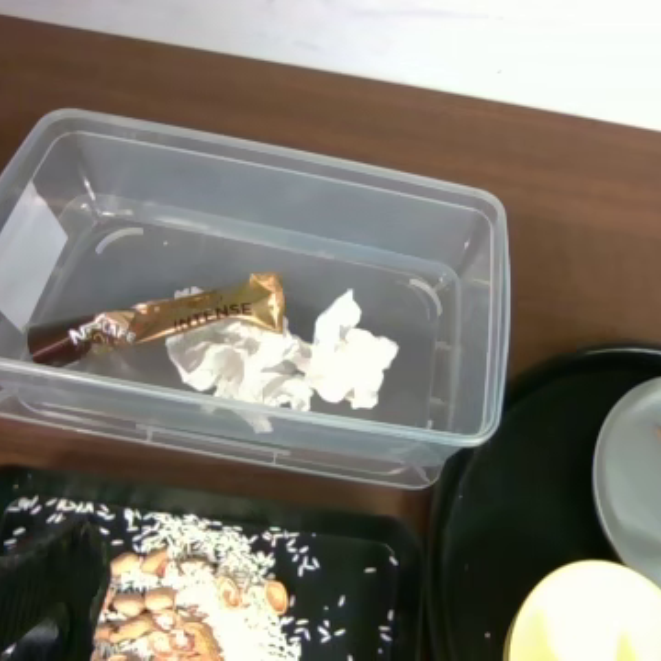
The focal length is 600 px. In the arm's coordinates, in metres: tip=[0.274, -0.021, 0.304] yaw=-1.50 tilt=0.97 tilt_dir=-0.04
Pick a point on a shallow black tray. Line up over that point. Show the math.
Shallow black tray: at (353, 540)
Going straight down, the gripper lands at: (314, 629)
Error right in the image ≈ 0.021 m
Error up in the image ≈ 0.054 m
Image right, in the arm's axes = (cos(yaw), sin(yaw)) = (cos(-1.50), sin(-1.50)) = (0.071, -0.997)
Image up, in the arm's axes = (-sin(yaw), cos(yaw)) = (0.997, 0.071)
Move = error right × image right + error up × image up = 0.021 × (0.071, -0.997) + 0.054 × (0.997, 0.071) = (0.055, -0.017) m
Goal = tip + move = (0.274, -0.021) + (0.055, -0.017) = (0.329, -0.038) m
Length of the move = √(0.055² + (-0.017)²) = 0.058 m
Already lined up (within 0.02 m)? 0.058 ≥ 0.02, so no
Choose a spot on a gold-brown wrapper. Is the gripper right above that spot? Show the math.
Gold-brown wrapper: at (250, 302)
Going straight down, the gripper lands at: (314, 629)
Error right in the image ≈ -0.060 m
Error up in the image ≈ 0.197 m
Image right, in the arm's axes = (cos(yaw), sin(yaw)) = (cos(-1.50), sin(-1.50)) = (0.071, -0.997)
Image up, in the arm's axes = (-sin(yaw), cos(yaw)) = (0.997, 0.071)
Move = error right × image right + error up × image up = -0.060 × (0.071, -0.997) + 0.197 × (0.997, 0.071) = (0.192, 0.074) m
Goal = tip + move = (0.274, -0.021) + (0.192, 0.074) = (0.466, 0.053) m
Length of the move = √(0.192² + 0.074²) = 0.206 m
Lined up (within 0.02 m)? 0.206 ≥ 0.02, so no
